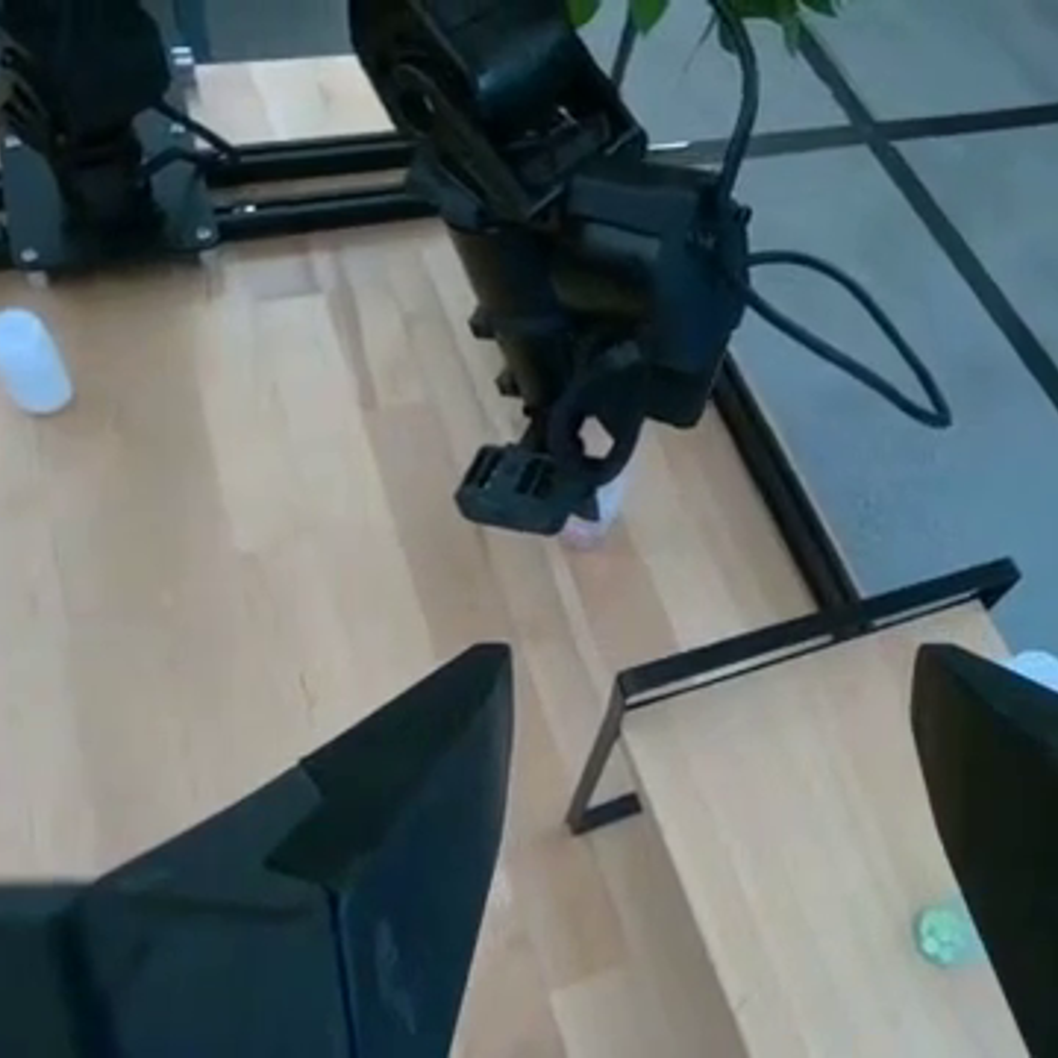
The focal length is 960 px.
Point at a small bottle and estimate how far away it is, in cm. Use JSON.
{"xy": [19, 342], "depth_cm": 53.7}
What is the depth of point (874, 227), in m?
2.126
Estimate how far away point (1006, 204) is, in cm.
226.6
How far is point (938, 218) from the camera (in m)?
2.188
